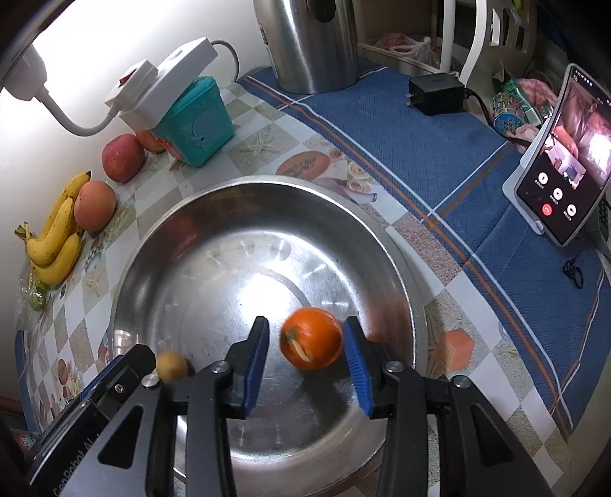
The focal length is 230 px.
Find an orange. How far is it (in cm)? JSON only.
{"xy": [311, 338], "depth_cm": 10.7}
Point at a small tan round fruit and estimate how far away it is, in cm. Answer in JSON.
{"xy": [171, 366], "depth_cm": 13.9}
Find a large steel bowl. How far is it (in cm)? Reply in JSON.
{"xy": [160, 237], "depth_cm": 17.1}
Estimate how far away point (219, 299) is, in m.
0.17
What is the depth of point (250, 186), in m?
0.16
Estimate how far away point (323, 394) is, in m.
0.13
